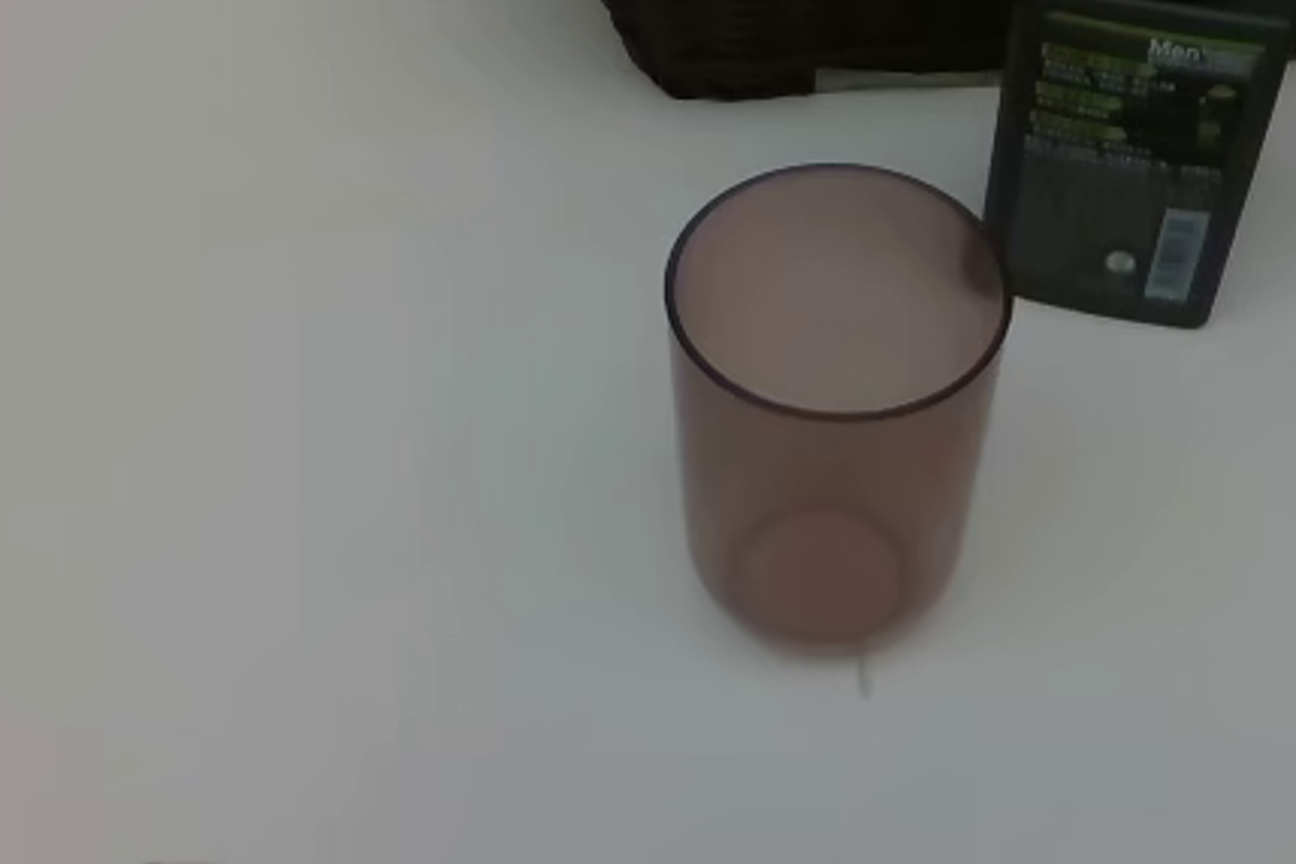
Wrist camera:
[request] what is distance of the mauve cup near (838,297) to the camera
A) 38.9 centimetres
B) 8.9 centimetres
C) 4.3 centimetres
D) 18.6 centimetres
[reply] A
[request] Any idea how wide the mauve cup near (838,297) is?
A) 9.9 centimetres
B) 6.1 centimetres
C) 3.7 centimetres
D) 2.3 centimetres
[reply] B
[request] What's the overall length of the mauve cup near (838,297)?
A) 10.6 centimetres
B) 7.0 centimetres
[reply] A
